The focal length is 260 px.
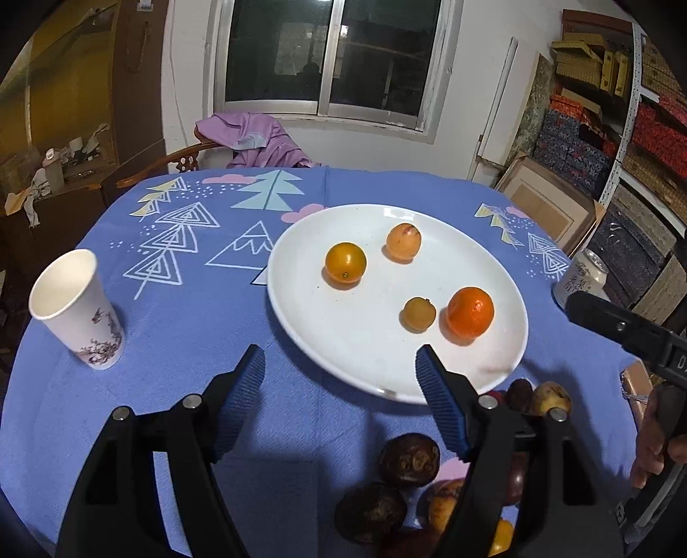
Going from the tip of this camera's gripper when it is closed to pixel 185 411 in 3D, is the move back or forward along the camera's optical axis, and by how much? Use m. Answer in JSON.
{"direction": "back", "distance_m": 0.064}

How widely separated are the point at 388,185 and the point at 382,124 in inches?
38.96

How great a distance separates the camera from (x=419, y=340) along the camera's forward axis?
0.711 ft

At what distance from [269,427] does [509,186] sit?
1.59 m

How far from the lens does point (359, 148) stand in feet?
3.93

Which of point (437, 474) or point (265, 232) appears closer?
point (437, 474)

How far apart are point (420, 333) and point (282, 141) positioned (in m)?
0.88

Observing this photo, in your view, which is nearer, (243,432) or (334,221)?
(243,432)

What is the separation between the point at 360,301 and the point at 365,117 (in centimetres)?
129.4

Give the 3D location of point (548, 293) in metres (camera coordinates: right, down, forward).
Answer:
(0.320, 0.016, 0.310)

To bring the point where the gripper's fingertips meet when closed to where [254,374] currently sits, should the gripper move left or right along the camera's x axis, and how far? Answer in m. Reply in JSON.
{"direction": "left", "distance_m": 0.036}

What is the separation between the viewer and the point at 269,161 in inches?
33.53

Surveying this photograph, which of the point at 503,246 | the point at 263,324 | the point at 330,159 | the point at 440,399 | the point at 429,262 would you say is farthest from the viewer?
the point at 330,159

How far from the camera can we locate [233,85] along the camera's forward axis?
0.99m

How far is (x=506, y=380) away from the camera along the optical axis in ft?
0.66

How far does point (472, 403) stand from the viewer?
7.3 cm

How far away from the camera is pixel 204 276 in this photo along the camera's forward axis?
0.25m

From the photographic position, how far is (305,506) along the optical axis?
0.12m

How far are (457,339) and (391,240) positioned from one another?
124 mm

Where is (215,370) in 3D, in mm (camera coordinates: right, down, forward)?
(-95, 67, 178)

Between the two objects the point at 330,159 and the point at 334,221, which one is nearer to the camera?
the point at 334,221

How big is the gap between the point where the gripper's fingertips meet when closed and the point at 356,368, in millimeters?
60

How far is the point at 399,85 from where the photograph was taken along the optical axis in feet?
3.53

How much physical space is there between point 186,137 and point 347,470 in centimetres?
142.2

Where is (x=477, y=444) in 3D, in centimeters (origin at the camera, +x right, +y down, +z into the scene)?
(4.0, 4.7, 5.8)

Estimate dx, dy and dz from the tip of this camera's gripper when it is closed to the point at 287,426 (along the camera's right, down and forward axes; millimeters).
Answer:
(-35, 62, 27)

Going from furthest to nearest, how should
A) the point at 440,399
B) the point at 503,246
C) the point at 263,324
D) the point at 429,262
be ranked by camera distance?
1. the point at 503,246
2. the point at 429,262
3. the point at 263,324
4. the point at 440,399
